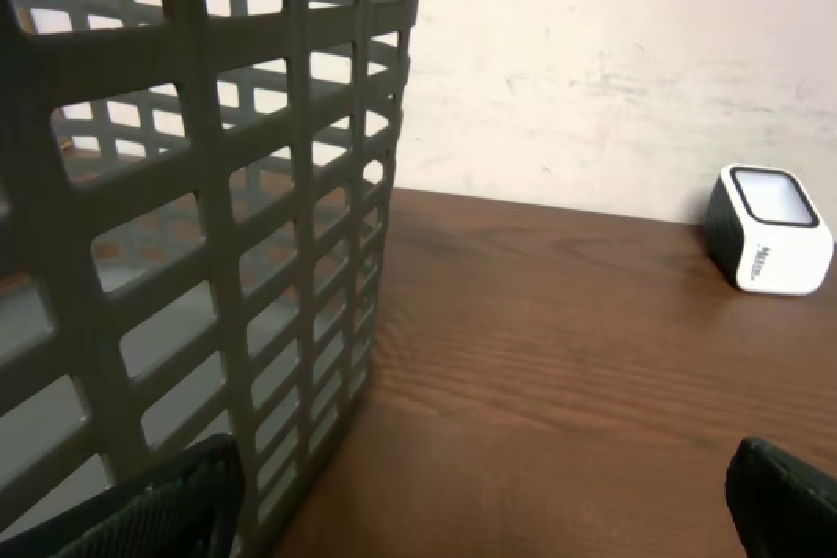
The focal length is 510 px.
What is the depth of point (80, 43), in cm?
8.0
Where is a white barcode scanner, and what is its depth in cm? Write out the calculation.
Location: (770, 242)
Edges: (705, 224), (831, 236)
Span in pixels = √((831 − 705)² + (236 − 224)²) = 127 px
Physical span ≈ 11.8 cm
Depth = focal length × physical span / span in pixels = 510 × 11.8 / 127 = 47.4 cm
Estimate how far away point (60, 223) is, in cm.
8.5
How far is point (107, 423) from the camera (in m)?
0.11
